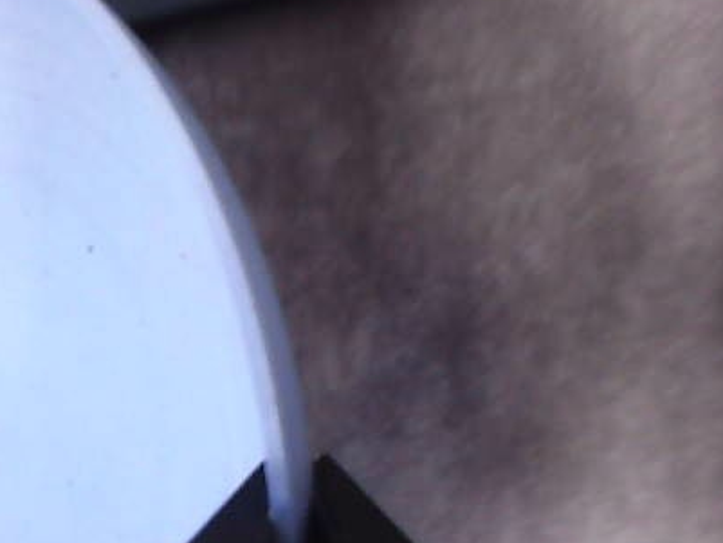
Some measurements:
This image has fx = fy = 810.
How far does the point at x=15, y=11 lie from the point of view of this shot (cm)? Roughly 14.4 cm.
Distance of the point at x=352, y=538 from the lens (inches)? Roughly 3.7 in.
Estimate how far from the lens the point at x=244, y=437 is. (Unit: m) Roughly 0.127 m.
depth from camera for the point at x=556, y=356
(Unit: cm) Roughly 17.1 cm.
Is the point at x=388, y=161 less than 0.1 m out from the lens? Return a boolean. False
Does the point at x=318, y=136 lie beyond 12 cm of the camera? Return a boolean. True
